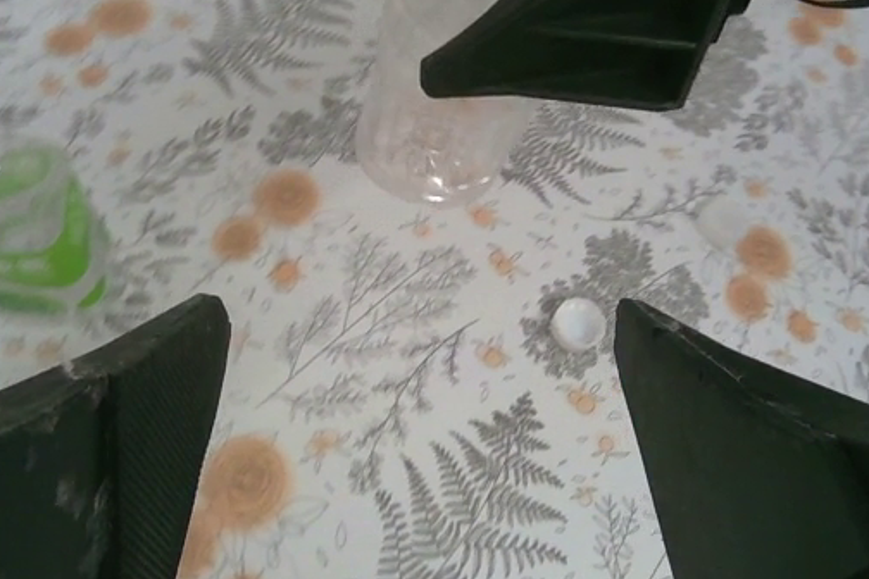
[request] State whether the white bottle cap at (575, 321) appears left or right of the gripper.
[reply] Right.
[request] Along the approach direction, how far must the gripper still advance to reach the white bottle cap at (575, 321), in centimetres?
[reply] Around 13.8 cm forward.
